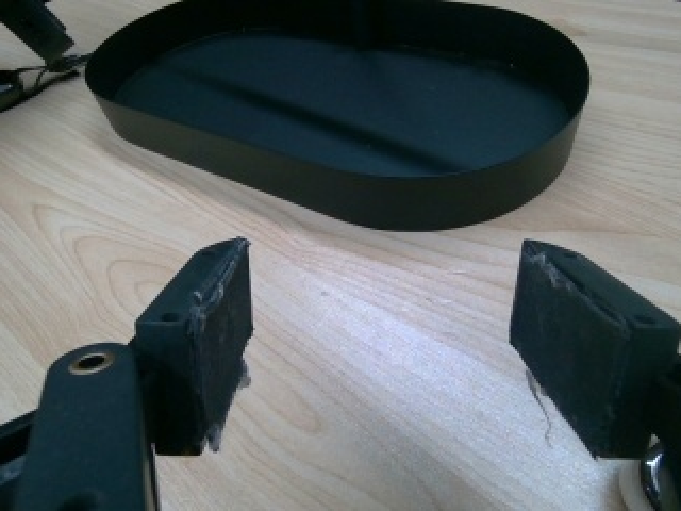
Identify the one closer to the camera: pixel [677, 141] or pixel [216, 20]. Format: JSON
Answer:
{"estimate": "pixel [677, 141]"}
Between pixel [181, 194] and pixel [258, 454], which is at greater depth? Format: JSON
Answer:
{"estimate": "pixel [181, 194]"}
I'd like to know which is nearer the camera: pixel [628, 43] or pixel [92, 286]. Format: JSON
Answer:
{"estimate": "pixel [92, 286]"}
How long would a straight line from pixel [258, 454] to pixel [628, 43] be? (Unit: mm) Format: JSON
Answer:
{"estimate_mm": 303}
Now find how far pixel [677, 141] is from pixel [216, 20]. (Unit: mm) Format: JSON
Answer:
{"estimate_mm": 308}
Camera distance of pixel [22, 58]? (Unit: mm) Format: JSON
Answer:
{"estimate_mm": 378}
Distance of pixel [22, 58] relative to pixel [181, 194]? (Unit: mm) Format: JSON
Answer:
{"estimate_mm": 268}
